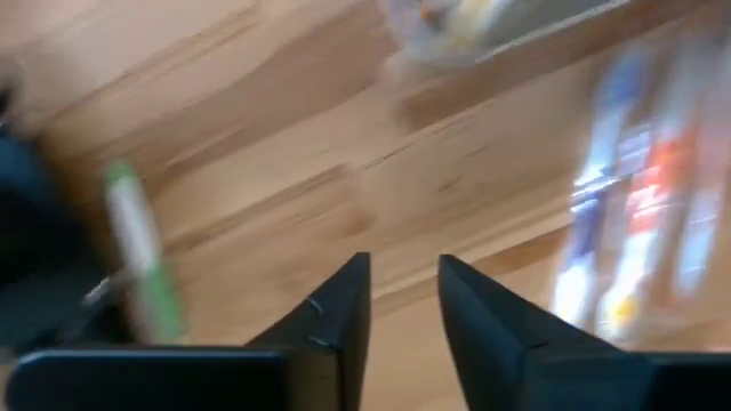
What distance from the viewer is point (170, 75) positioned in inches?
8.35

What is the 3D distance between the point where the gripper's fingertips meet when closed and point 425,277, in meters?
0.130

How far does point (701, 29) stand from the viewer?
0.194 metres

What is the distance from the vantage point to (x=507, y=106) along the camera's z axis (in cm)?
20.8

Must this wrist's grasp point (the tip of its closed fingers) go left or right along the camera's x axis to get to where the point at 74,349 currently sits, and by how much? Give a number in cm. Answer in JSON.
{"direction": "left", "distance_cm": 3.8}

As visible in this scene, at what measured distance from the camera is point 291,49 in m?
0.206

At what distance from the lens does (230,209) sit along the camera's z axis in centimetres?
23.0

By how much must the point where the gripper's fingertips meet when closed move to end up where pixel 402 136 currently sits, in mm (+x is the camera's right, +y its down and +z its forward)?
(10, -61, 105)

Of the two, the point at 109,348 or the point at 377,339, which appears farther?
the point at 377,339

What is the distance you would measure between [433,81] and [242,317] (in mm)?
192

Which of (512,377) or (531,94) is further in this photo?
(531,94)

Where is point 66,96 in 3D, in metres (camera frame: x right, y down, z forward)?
(-0.179, -0.067, 0.217)

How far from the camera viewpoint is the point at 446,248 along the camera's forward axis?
23.0cm

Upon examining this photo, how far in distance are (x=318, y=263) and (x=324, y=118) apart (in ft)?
0.295

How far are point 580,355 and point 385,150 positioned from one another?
7.14 inches

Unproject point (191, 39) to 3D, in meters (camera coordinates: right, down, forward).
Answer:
(-0.100, -0.095, 0.207)

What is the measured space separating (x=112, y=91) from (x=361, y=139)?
150 mm

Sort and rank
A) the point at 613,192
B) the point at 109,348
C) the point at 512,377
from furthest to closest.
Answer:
the point at 613,192
the point at 512,377
the point at 109,348

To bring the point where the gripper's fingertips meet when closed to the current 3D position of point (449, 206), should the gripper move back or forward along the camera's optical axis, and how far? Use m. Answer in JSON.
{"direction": "forward", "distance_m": 0.114}

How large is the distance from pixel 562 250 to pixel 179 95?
247 mm

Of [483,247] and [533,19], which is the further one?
[483,247]

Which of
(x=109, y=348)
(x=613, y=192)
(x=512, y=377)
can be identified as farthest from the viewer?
(x=613, y=192)

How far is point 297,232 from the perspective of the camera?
231 mm

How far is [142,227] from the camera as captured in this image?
0.230 metres

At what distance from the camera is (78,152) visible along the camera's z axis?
22.5 cm

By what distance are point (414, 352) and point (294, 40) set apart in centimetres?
20.7

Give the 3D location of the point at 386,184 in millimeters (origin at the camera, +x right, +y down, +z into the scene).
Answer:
(11, -14, 222)
